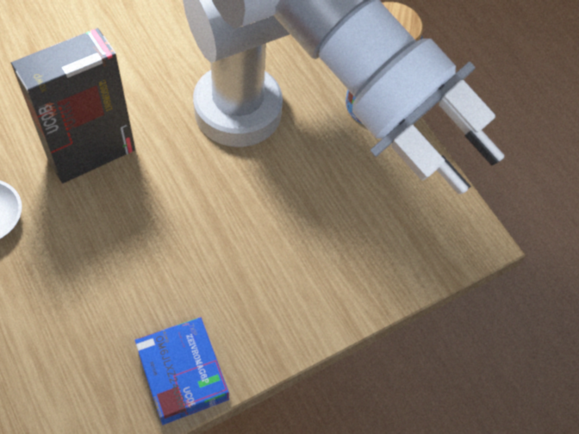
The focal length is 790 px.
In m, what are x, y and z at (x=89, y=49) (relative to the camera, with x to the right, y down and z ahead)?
(-0.198, -0.166, 0.790)

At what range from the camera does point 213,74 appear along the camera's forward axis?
88.7 cm

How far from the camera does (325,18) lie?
1.616 ft

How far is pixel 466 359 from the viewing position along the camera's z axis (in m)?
1.667

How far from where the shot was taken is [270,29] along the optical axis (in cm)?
80.7

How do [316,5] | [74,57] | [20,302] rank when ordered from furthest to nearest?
1. [20,302]
2. [74,57]
3. [316,5]

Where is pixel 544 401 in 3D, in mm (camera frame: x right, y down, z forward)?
(535, 389, 1629)

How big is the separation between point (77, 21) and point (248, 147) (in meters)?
0.294

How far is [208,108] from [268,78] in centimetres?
8.5

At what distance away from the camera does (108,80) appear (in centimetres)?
81.4

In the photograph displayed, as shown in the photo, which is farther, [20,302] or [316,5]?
[20,302]

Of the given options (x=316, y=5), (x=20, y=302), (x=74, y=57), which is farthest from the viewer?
(x=20, y=302)

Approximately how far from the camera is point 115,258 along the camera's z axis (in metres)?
0.865

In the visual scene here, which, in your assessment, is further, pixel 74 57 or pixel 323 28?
pixel 74 57

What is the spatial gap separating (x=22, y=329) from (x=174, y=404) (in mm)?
185

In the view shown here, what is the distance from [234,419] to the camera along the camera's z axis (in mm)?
1580

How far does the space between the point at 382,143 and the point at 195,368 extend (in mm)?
368

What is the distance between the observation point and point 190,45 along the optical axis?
102.1cm

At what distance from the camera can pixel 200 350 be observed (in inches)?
31.10

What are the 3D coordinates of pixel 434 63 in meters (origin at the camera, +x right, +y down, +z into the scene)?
(0.091, -0.096, 0.487)

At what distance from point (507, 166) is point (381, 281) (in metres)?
1.159

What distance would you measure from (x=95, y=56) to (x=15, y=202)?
200mm
